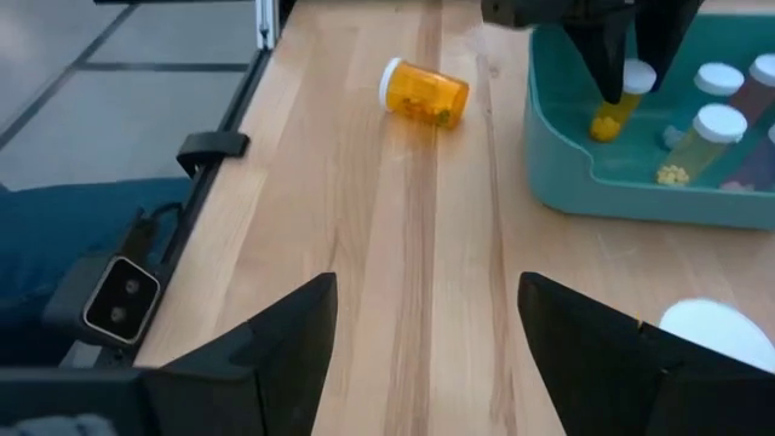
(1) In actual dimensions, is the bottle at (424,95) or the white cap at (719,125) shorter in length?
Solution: the white cap
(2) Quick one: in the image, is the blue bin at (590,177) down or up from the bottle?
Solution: down
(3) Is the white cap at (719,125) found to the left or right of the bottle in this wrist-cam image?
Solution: right
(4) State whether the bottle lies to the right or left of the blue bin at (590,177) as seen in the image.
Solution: left
